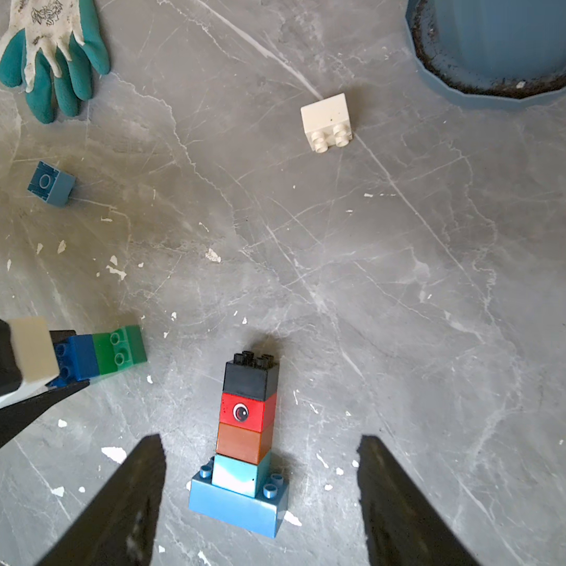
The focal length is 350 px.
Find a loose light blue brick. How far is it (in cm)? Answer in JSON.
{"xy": [50, 184], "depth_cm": 34.4}
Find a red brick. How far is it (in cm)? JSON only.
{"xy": [248, 408], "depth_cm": 23.9}
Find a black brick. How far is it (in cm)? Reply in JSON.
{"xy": [250, 376], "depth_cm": 24.2}
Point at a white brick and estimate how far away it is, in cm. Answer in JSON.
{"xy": [329, 121], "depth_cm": 25.0}
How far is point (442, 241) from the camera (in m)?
0.249
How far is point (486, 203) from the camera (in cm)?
24.3
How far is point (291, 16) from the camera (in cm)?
31.1
